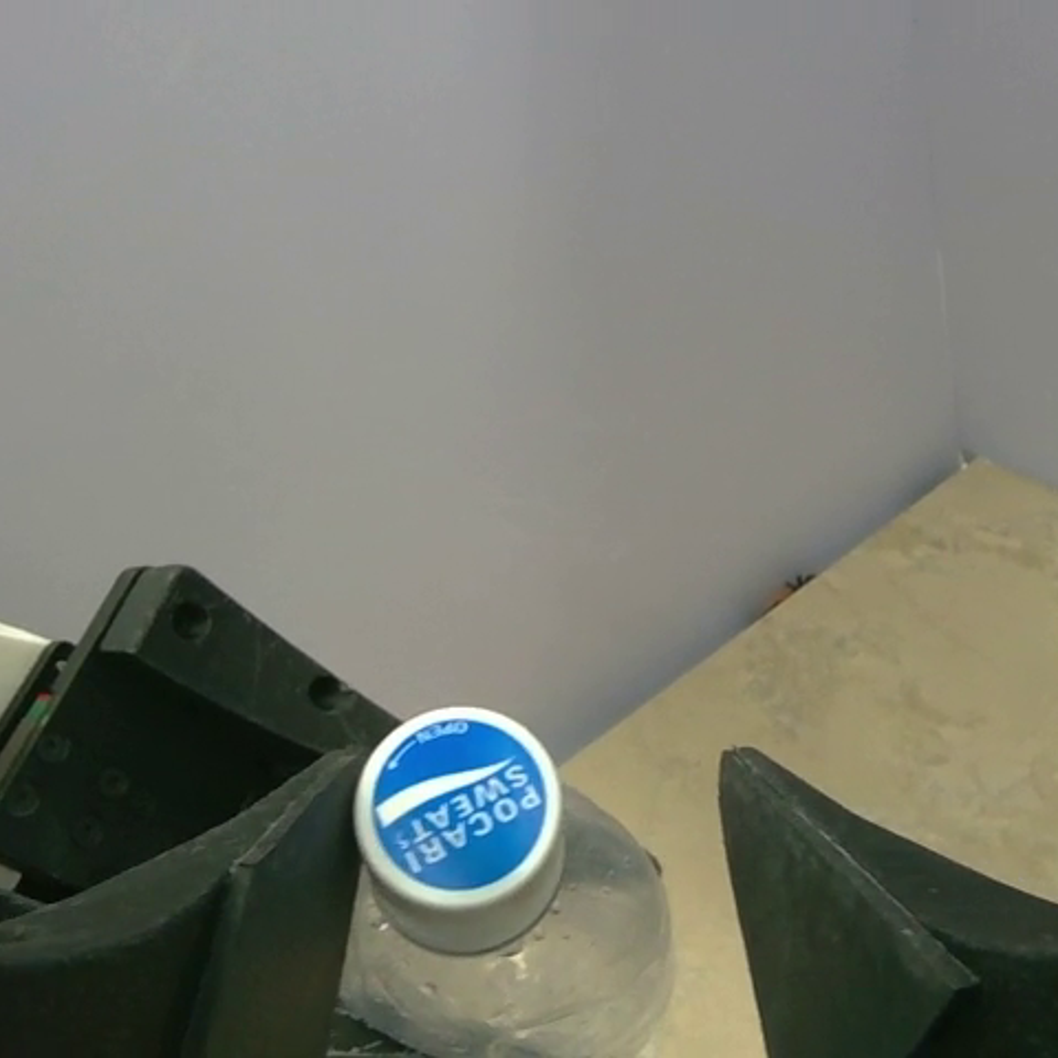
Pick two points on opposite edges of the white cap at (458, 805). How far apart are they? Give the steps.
Actual span ≈ 3.7 cm
Edge pixels: (458, 708), (458, 953)
Apparent span = 953 − 708 = 245 px
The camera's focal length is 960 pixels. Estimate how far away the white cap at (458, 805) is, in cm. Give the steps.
Depth = focal length × actual span ÷ apparent span = 960 × 3.7 ÷ 245 = 14.5 cm
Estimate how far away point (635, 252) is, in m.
0.663
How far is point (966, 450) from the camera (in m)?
0.900
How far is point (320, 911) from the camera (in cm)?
11.0
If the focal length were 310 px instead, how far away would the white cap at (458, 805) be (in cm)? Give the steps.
Depth = focal length × actual span ÷ apparent span = 310 × 3.7 ÷ 245 = 4.7 cm
